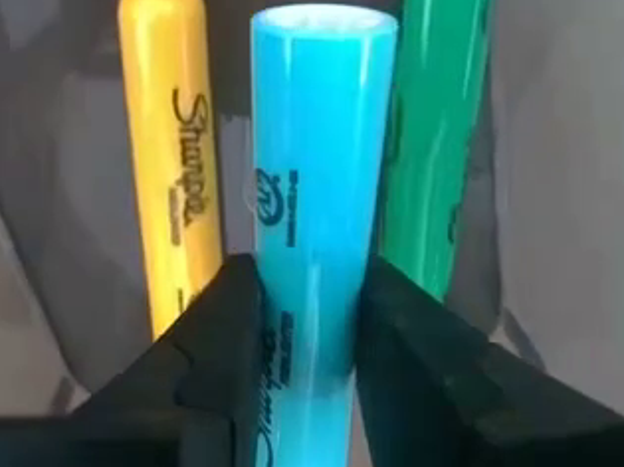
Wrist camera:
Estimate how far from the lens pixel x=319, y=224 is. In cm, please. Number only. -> 8.6
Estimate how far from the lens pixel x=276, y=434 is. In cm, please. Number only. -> 10.4
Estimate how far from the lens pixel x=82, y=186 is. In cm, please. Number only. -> 14.9
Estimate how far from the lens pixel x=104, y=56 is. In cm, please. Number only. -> 13.4
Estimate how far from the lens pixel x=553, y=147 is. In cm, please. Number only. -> 15.4
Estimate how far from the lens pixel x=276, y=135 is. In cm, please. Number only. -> 8.1
